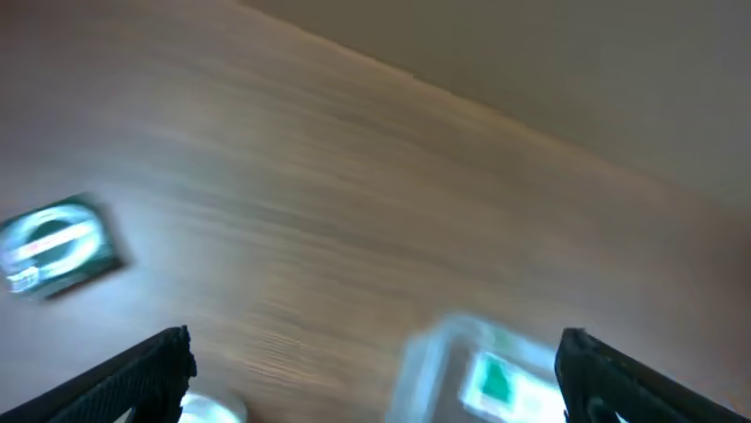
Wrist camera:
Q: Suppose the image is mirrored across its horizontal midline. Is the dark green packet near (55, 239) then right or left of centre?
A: left
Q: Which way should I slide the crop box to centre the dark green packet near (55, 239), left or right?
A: left
